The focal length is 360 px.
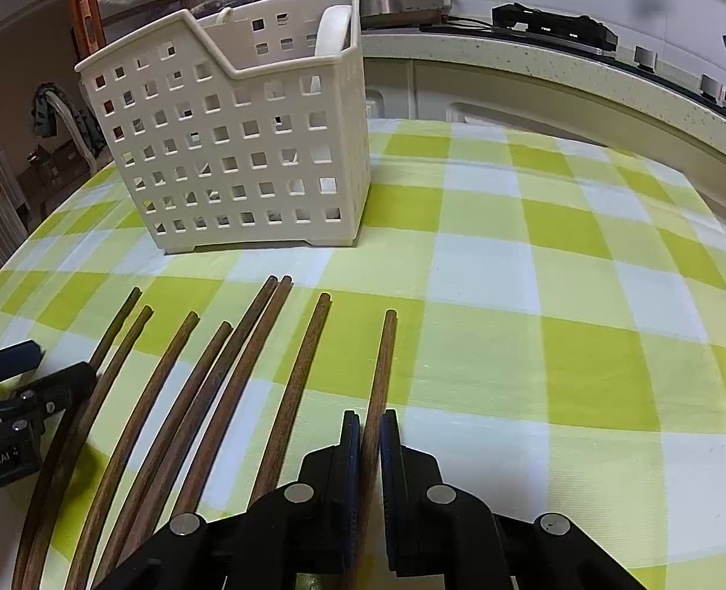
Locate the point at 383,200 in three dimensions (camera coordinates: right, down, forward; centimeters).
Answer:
(1.4, -6.5, 24.5)

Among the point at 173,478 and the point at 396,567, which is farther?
the point at 173,478

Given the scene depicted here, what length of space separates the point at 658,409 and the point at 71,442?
281 mm

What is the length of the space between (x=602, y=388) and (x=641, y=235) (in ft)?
0.50

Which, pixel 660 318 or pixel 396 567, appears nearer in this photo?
pixel 396 567

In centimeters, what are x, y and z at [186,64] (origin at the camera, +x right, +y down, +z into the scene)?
(-8.3, -11.2, 13.4)

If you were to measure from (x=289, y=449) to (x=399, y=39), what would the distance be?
1.779 feet

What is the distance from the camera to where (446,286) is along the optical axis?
18.0cm

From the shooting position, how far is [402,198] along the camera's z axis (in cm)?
24.6

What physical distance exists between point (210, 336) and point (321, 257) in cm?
7.5

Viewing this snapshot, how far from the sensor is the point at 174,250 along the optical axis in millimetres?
227

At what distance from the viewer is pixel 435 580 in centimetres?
8.7

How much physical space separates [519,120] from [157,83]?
0.44 meters

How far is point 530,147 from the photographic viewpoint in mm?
312

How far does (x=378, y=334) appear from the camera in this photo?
0.530 ft

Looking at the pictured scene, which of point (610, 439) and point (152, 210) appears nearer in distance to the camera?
point (610, 439)

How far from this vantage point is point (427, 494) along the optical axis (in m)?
0.08

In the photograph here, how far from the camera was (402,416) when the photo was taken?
0.433 ft

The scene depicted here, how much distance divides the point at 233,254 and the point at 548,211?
0.21 metres

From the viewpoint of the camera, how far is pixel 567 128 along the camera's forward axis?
0.38m

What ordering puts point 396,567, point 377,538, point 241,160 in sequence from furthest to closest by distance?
point 241,160, point 377,538, point 396,567

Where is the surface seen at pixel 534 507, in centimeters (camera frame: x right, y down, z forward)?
(5.9, 7.1, 10.0)

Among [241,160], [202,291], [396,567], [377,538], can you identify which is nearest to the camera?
[396,567]
